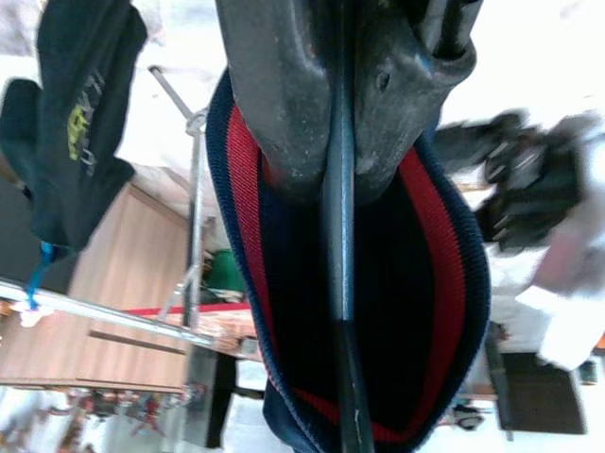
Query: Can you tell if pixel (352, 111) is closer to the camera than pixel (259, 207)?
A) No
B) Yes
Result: B
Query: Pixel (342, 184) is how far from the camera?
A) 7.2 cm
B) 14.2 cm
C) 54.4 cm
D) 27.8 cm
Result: A
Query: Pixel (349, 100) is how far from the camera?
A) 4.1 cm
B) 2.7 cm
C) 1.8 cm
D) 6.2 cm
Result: D
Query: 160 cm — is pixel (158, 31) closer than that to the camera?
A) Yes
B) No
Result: A
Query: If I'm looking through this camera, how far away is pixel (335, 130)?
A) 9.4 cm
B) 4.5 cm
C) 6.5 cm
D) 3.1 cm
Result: C
